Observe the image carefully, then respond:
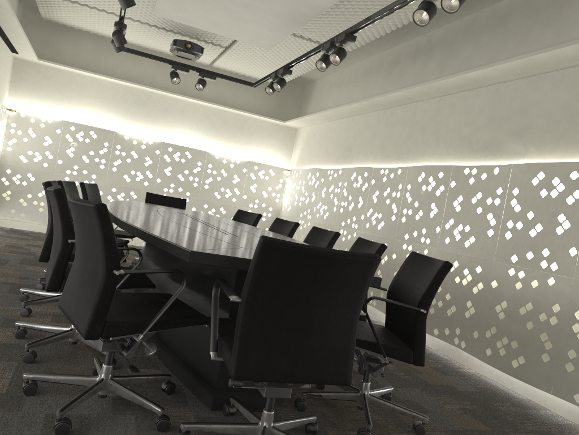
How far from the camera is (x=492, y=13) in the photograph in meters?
3.84

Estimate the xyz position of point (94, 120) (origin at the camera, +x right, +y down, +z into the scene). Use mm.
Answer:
(-2467, -1221, 6351)

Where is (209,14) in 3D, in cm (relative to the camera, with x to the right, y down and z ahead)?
(-59, -150, 371)

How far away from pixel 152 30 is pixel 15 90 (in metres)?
1.94

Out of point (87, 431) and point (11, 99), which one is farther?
point (11, 99)

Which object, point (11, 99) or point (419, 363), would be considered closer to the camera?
point (419, 363)

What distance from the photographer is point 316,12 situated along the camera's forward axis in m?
3.30

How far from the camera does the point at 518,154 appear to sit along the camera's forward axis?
3364mm

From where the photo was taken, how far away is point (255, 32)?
3.90 metres

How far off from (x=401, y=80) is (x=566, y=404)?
127 inches

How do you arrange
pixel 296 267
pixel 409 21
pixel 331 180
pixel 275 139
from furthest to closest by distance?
pixel 275 139
pixel 331 180
pixel 409 21
pixel 296 267

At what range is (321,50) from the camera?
3649mm

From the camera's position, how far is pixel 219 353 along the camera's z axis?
2014 mm

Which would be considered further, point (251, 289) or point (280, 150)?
point (280, 150)

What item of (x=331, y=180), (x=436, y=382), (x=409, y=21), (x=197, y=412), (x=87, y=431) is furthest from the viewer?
(x=331, y=180)

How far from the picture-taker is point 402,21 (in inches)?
159

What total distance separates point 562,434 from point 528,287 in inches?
33.9

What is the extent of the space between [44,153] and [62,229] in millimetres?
4450

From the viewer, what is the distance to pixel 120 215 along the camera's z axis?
101 inches

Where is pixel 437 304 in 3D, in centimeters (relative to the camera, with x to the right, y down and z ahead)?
(111, 65, 377)

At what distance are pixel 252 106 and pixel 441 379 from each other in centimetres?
497

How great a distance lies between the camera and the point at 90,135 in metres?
6.20

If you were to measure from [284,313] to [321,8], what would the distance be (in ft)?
7.72
